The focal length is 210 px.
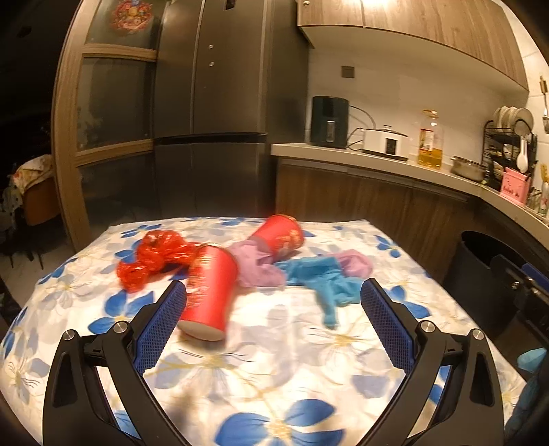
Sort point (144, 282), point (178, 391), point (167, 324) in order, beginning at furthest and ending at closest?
point (144, 282)
point (178, 391)
point (167, 324)

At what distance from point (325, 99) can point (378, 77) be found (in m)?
0.48

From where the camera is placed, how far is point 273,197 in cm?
102.2

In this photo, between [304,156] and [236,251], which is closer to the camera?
[236,251]

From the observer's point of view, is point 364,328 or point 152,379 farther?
point 364,328

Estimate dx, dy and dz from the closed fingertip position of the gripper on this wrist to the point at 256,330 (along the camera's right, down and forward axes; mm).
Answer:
(-17, 81, 82)

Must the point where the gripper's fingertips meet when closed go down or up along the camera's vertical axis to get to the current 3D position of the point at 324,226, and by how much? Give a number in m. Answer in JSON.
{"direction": "up", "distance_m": 0.029}

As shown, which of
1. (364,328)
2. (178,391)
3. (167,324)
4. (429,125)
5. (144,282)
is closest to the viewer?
(167,324)

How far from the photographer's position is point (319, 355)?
0.18 meters

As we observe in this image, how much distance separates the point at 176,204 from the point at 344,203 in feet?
2.88

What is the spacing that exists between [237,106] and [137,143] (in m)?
0.68

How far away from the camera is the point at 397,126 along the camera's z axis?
3.544ft

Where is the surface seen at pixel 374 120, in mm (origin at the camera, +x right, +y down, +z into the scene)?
(648, -664, 1132)

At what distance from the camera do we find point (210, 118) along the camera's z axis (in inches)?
32.62

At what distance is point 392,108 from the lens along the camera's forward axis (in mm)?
1052

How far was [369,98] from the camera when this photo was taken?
3.573ft

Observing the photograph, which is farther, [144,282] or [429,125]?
[429,125]

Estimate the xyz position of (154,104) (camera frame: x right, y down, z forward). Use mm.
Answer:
(-683, -692, 938)

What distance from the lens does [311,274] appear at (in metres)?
0.28

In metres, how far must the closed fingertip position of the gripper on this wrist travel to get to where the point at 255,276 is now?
0.14

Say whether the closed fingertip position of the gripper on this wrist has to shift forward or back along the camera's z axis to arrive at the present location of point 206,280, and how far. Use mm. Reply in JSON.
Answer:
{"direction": "forward", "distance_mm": 59}

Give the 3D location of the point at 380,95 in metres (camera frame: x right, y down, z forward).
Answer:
(0.689, -0.829, 1.054)

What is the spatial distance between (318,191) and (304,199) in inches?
3.02

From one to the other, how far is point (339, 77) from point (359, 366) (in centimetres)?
150.4

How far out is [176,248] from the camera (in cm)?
27.9

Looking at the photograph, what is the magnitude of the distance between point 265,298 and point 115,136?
1229 millimetres

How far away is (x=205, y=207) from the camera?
1020mm
